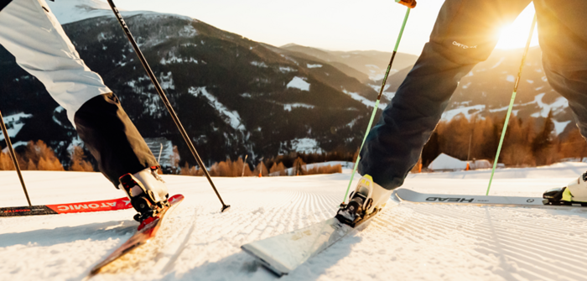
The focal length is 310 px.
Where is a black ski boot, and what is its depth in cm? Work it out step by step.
Pixel: (145, 193)
Edges: (136, 173), (156, 215)
Span in the image = √((156 - 136)² + (215 - 173)²) = 47 px
True span ≈ 26.6 cm
Distance from the camera = focal length × true span / span in the image = 310 × 26.6 / 47 = 175.4 cm
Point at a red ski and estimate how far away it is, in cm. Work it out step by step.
Pixel: (140, 234)
Edges: (90, 275), (183, 197)
Span in the image = √((183 - 90)² + (275 - 197)²) = 121 px
True span ≈ 60.0 cm
Distance from the camera = focal length × true span / span in the image = 310 × 60.0 / 121 = 153.7 cm
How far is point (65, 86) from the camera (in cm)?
179.5
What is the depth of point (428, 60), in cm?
196.7
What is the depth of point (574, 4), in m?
1.624
